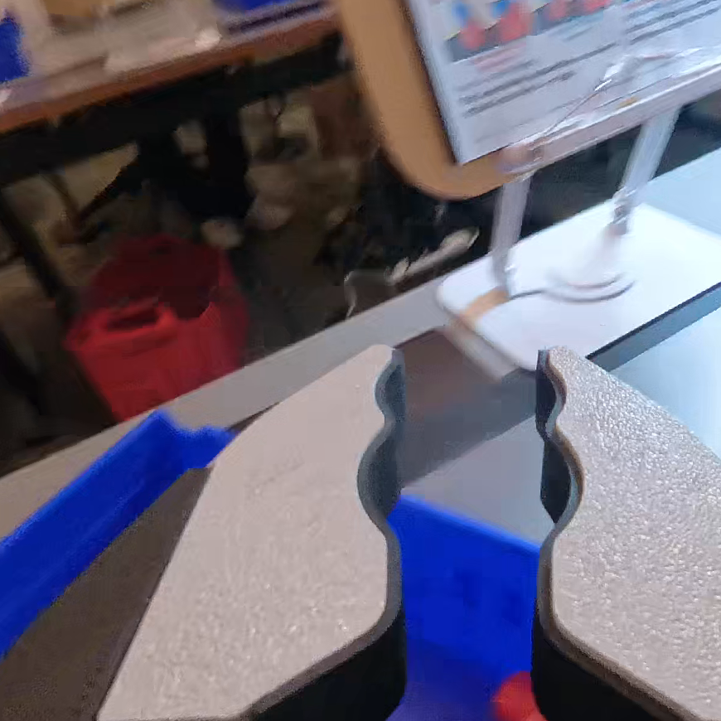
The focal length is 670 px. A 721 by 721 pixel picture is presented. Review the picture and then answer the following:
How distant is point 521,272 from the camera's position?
57.4cm

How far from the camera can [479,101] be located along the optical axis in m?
0.389

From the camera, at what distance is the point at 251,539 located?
0.277ft

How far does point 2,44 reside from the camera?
1547mm

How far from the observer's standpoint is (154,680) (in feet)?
0.226

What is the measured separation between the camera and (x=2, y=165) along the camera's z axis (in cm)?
151.7

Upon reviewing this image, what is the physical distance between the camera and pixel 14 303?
2.503 m

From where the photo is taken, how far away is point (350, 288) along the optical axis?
2.022 meters
